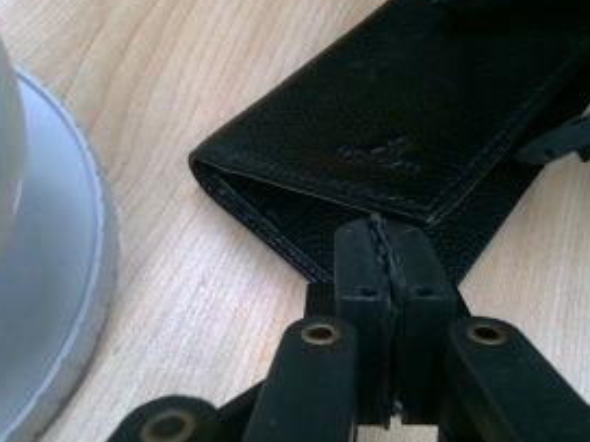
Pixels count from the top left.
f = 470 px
The picture puts pixel (270, 105) at a depth of 16 cm.
The picture puts pixel (530, 308) at a depth of 16 cm.
The picture puts pixel (428, 14) at a depth of 18 cm.
The picture puts pixel (113, 358) at a depth of 15 cm.
The picture puts pixel (272, 113) at a depth of 16 cm.
The picture puts pixel (124, 89) at a depth of 19 cm.
The range from the camera to pixel (40, 100) is 17 cm.
